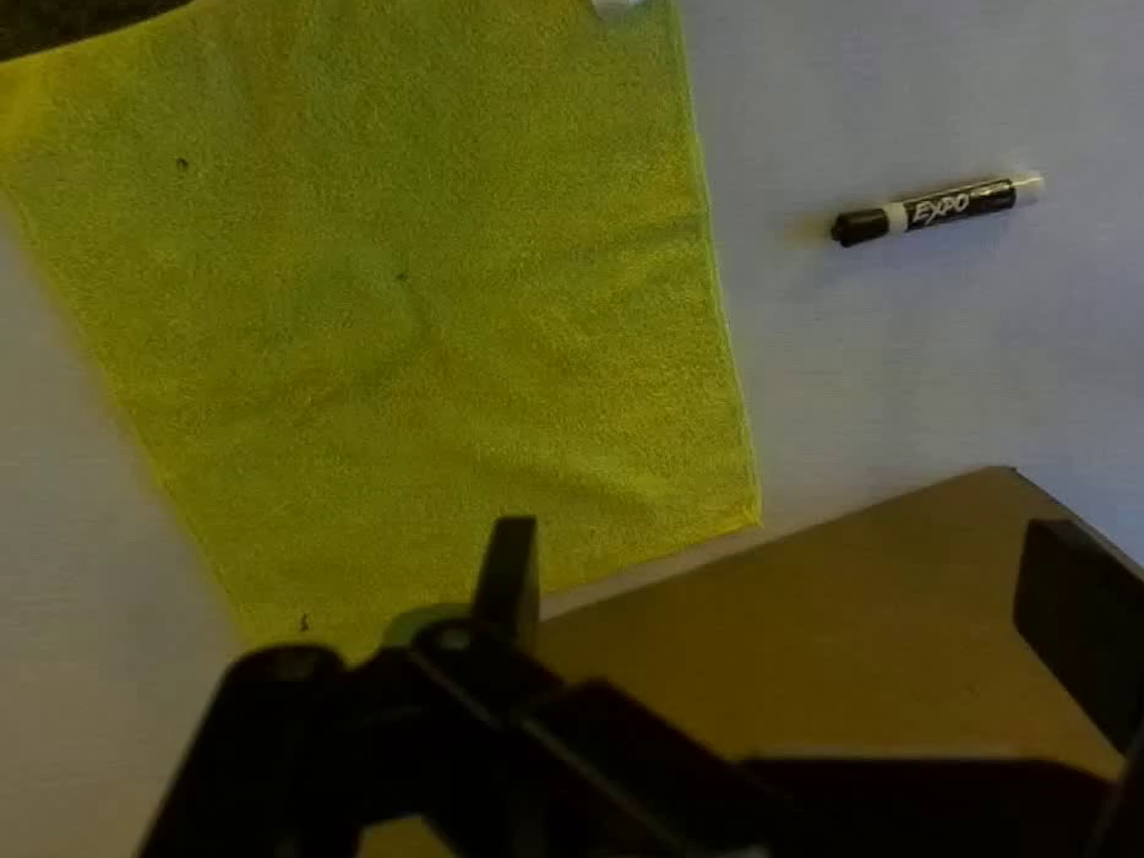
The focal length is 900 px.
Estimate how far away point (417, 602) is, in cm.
54.0
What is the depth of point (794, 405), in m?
0.54
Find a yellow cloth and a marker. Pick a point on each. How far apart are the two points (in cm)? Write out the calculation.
Yellow cloth: pixel (348, 179), depth ≈ 42.5 cm
Marker: pixel (996, 194), depth ≈ 49.9 cm
Offset across the image ≈ 33.8 cm
Depth offset = 49.9 − 42.5 = 7.4 cm
Straight-line distance = √(offset across the image² + depth offset²) = √(33.8² + 7.4²) = 34.6 cm
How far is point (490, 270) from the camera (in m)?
0.46
